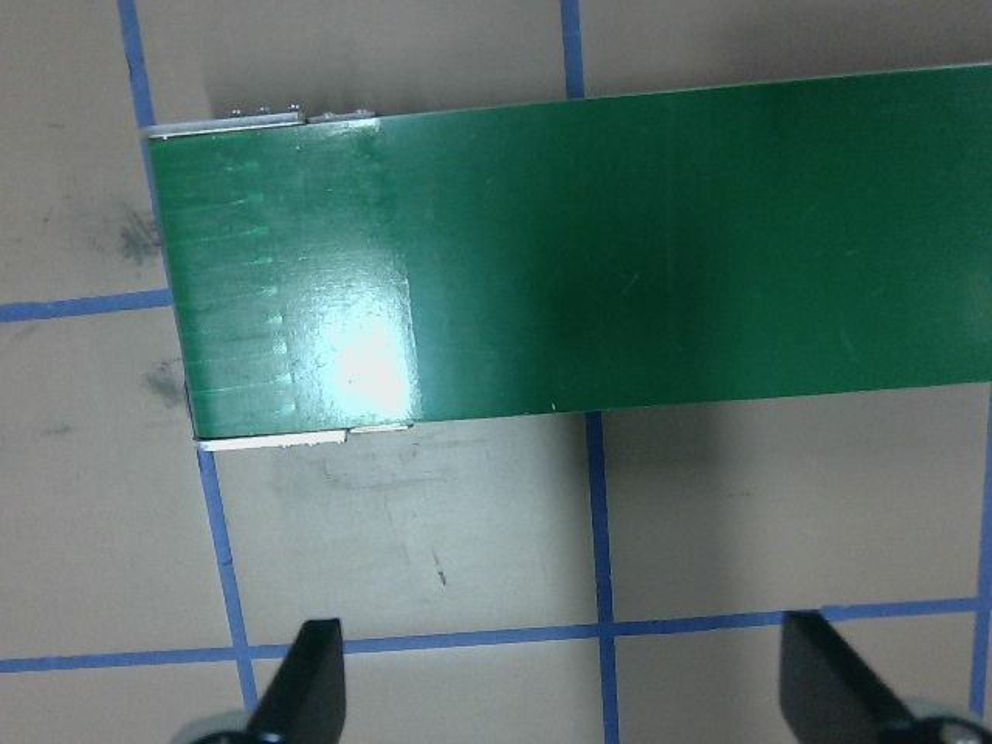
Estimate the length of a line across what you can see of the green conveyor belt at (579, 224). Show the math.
True size ≈ 15.0 cm
Edge pixels: (570, 102), (595, 408)
Apparent size = √((595 - 570)² + (408 - 102)²) = 307 px
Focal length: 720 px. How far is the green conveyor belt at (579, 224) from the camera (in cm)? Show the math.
Depth = focal length · true size / apparent size = 720 · 15.0 / 307 = 35.2 cm
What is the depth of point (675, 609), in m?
0.462
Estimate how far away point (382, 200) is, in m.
0.351
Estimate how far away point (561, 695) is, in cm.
47.7
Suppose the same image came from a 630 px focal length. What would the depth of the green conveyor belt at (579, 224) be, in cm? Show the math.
Depth = focal length · true size / apparent size = 630 · 15.0 / 307 = 30.8 cm
